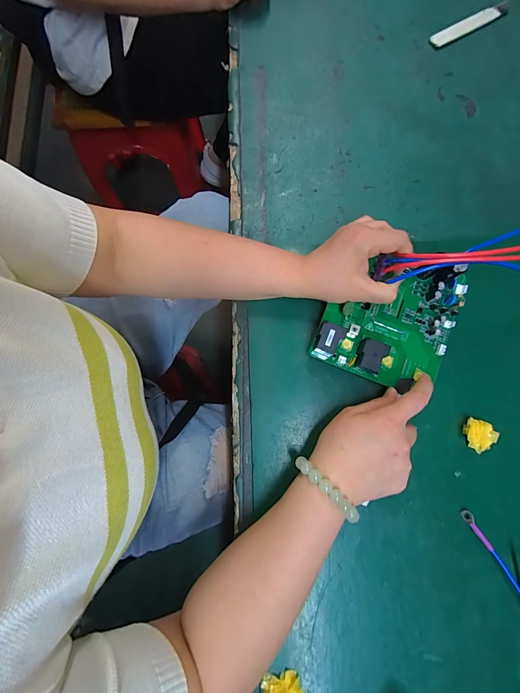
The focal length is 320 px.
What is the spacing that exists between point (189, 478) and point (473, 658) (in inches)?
14.51

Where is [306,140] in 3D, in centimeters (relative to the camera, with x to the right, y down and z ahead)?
(6.4, -28.0, 43.5)

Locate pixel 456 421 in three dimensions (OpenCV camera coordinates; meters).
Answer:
(0.222, 0.085, 0.362)

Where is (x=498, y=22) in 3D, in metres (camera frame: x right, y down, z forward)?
(0.360, -0.488, 0.481)

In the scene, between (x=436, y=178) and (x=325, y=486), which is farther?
(x=436, y=178)

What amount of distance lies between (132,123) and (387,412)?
0.81 m

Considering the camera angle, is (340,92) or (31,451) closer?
(31,451)

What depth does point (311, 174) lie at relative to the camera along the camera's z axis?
42.2 cm

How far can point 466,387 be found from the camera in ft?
1.21

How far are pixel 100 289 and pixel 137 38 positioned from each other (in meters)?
0.51

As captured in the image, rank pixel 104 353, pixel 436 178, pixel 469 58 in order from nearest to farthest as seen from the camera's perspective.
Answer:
pixel 104 353 < pixel 436 178 < pixel 469 58

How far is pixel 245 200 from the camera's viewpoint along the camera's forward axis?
412 millimetres

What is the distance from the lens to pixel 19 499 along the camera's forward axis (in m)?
0.18

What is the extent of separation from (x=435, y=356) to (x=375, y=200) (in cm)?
21.5

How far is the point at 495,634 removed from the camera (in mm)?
316

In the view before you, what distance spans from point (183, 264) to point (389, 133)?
1.144 ft

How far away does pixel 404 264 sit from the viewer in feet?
1.08

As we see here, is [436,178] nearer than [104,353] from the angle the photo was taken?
No

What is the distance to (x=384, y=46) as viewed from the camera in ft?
1.53

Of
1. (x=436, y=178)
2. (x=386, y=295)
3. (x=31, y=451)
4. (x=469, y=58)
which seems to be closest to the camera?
(x=31, y=451)

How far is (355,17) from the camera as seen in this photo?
18.76 inches

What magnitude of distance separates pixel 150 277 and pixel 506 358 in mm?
413

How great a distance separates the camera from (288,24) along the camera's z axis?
0.47 metres
